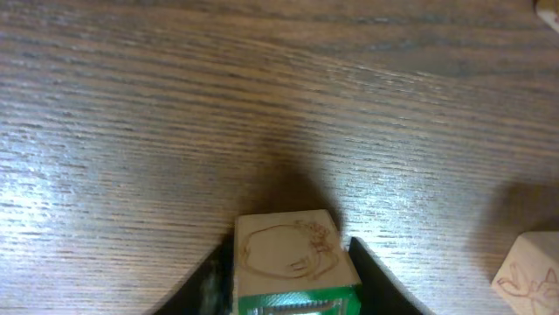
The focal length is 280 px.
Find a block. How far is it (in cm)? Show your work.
Position in the image: (295, 275)
Edges: (234, 262), (351, 262)
Span in pixels = 351 - 234 = 117 px
Real span ≈ 3.2 cm
Distance from the camera = focal length · real span / span in pixels = 280 · 3.2 / 117 = 7.7 cm
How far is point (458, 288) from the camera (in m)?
0.120
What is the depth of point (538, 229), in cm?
11.1
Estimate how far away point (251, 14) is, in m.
0.067
